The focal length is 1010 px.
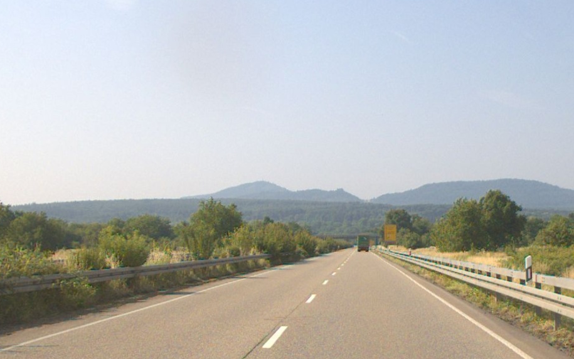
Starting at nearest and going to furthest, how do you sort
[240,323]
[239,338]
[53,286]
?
[239,338], [240,323], [53,286]

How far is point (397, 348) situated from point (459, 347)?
1.00m

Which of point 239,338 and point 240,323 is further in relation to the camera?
point 240,323

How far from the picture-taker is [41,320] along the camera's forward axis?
21161mm

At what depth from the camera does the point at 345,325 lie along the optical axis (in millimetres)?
18782

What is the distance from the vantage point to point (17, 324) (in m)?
19.8

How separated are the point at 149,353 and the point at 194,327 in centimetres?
423

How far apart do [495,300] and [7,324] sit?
1269cm

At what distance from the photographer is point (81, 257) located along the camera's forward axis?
26825 mm

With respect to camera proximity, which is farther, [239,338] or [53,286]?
[53,286]

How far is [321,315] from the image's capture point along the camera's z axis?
71.1 feet

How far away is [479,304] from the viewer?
25.8m

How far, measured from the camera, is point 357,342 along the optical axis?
51.5ft

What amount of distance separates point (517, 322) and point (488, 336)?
468 cm

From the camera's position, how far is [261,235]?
247 ft

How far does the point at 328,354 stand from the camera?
14040 mm

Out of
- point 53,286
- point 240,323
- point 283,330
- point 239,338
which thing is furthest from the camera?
point 53,286

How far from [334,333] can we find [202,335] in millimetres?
2221

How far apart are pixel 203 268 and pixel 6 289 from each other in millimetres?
26481

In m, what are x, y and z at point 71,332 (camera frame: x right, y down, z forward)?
(-3.71, 2.52, 17.86)

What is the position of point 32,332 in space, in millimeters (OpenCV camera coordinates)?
(-4413, 2553, 18063)

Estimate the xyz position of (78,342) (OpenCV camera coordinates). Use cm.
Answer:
(-322, 241, 1597)
